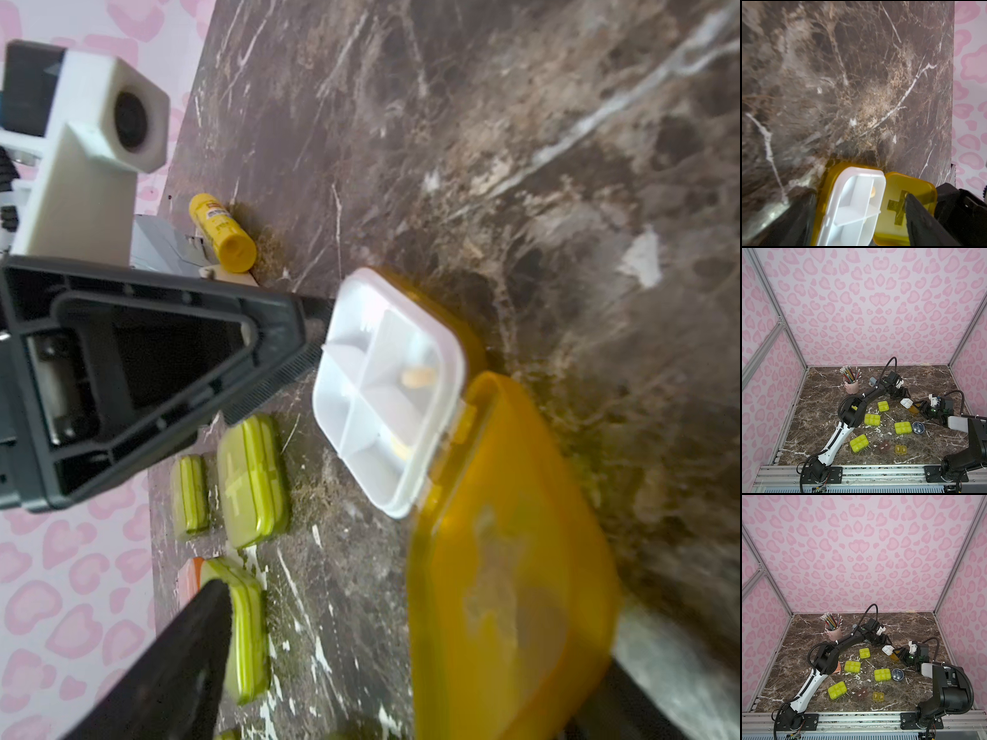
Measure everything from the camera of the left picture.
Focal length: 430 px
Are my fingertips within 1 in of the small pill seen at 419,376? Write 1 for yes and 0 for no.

0

